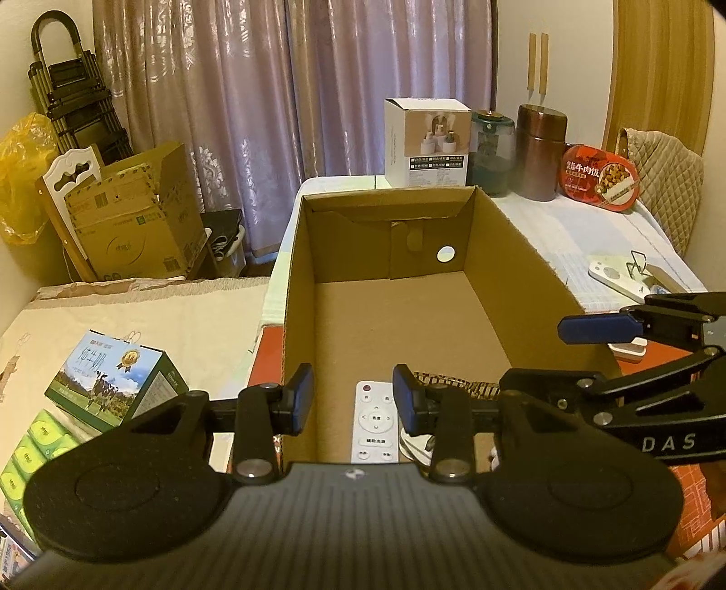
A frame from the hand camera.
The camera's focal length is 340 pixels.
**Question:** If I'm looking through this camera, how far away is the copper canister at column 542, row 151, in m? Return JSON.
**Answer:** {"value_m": 0.570}

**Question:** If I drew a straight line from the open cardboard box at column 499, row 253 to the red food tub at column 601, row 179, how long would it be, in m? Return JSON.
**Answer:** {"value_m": 0.506}

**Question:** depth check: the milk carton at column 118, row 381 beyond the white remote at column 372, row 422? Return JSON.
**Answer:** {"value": true}

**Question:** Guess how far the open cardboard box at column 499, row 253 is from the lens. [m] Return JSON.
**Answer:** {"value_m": 0.343}

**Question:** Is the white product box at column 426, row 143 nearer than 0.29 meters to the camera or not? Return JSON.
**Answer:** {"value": false}

